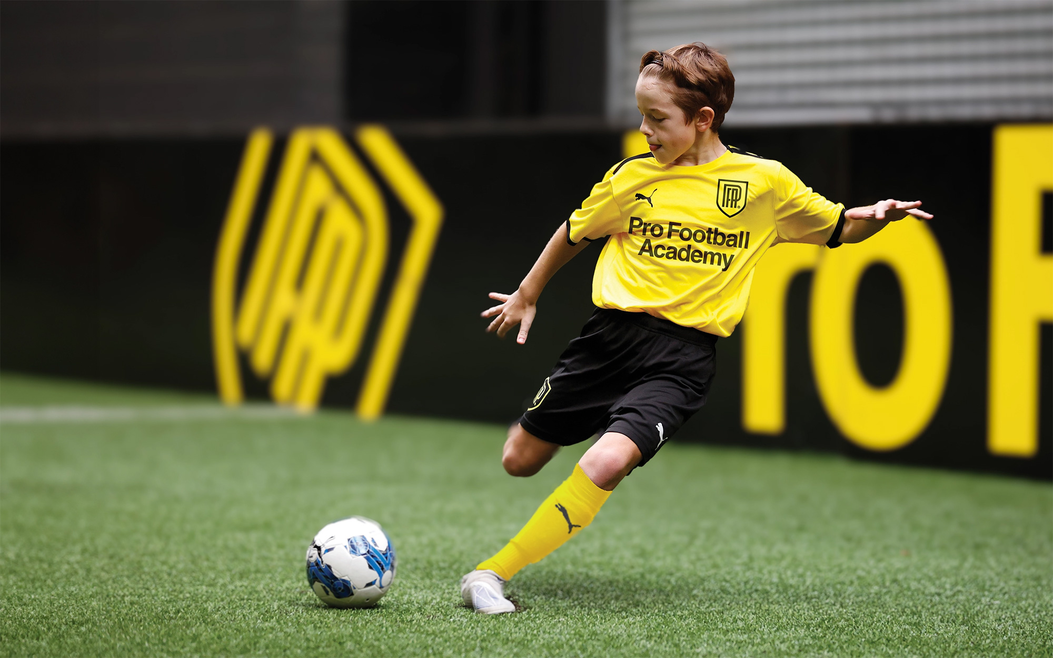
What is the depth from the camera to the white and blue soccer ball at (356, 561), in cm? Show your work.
Edge pixels: (351, 516), (351, 607)
Real size across the view: about 26.6 cm
Apparent size = 607 - 516 = 91 px
Focal length: about 2370 px
Distance = focal length * real size / apparent size = 2370 * 26.6 / 91 = 692.8 cm
